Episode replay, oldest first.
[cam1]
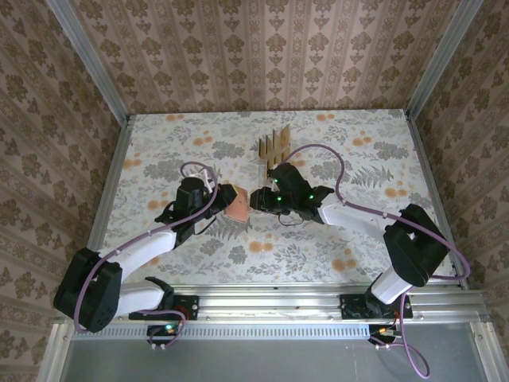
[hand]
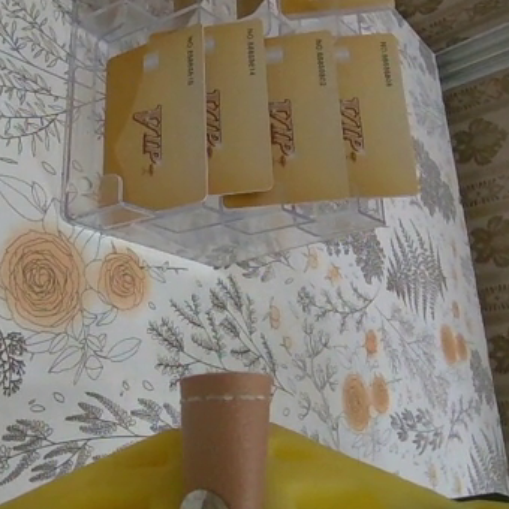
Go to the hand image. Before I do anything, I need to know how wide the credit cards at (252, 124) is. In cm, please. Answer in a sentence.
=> The physical width of the credit cards at (252, 124) comes out to 2.7 cm.
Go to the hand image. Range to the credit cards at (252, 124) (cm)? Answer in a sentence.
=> The camera sees the credit cards at (252, 124) at a depth of 25.4 cm.
